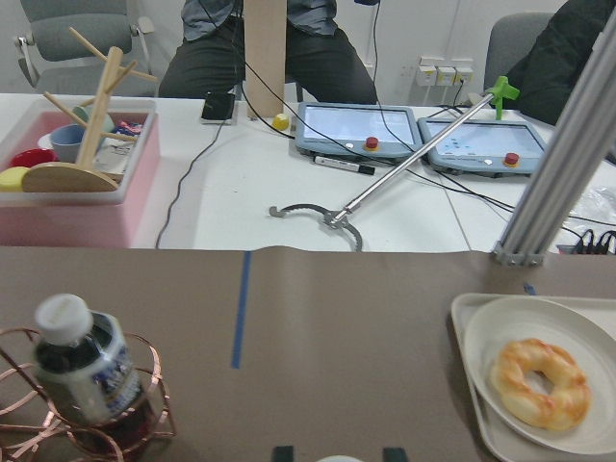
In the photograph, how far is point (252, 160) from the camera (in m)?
1.015

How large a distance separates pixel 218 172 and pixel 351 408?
2.082 feet

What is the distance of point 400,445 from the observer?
455mm

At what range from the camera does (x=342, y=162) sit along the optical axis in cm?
100.3

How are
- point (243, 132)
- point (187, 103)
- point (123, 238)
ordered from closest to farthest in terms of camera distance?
point (123, 238) < point (243, 132) < point (187, 103)

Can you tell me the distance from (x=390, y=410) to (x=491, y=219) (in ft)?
1.808

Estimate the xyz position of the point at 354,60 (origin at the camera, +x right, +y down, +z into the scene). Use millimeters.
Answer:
(140, -527, 1361)

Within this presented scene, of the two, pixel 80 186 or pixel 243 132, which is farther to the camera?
pixel 243 132

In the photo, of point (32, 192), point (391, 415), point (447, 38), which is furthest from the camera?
point (447, 38)

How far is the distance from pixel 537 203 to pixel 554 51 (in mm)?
892

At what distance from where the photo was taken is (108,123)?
2.809ft

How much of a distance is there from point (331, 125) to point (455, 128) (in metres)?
0.294

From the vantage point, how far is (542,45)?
49.86 inches

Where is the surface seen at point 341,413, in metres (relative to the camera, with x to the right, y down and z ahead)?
(0.035, 0.192, 0.477)

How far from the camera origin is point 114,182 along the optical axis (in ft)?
2.325

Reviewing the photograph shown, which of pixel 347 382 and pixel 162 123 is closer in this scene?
pixel 347 382

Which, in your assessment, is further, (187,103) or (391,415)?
(187,103)

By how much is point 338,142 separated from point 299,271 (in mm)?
490

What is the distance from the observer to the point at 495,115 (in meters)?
1.218

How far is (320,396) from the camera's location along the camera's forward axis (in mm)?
490

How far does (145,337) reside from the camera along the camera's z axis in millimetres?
533

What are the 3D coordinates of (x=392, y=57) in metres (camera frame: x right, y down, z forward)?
(0.455, -0.959, 2.434)

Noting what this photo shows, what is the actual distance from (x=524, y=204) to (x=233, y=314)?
1.326 ft
